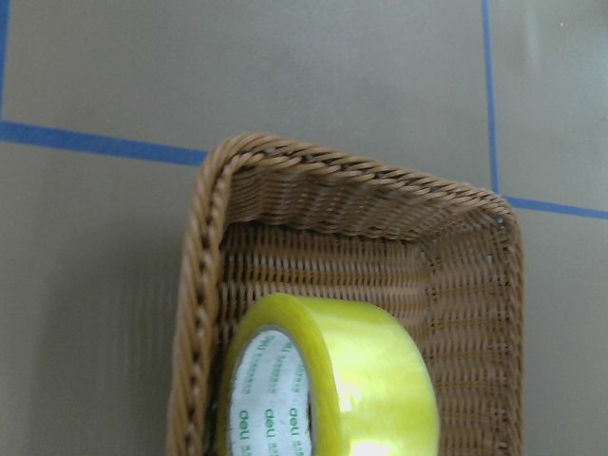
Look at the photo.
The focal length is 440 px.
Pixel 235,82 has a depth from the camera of 0.29 m.
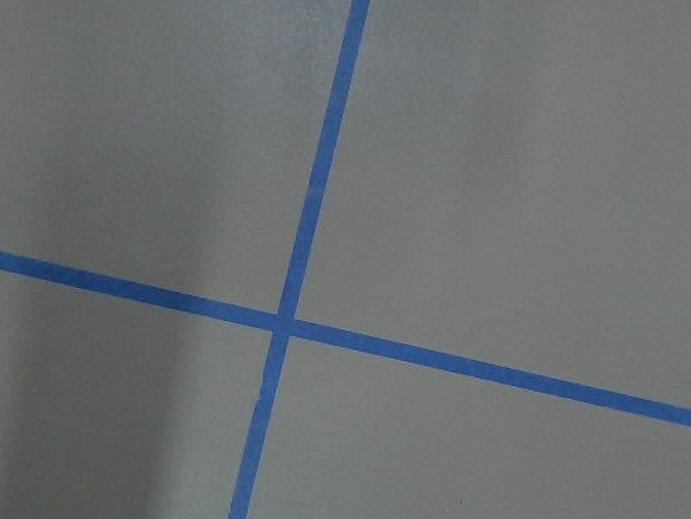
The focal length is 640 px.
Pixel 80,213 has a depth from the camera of 0.35 m.
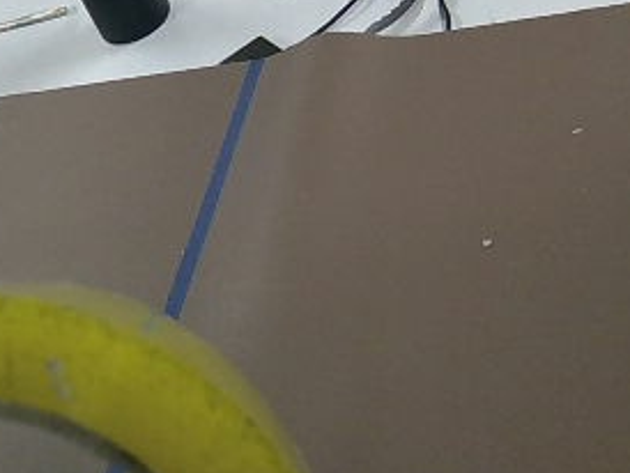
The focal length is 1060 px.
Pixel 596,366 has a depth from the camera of 0.46 m.
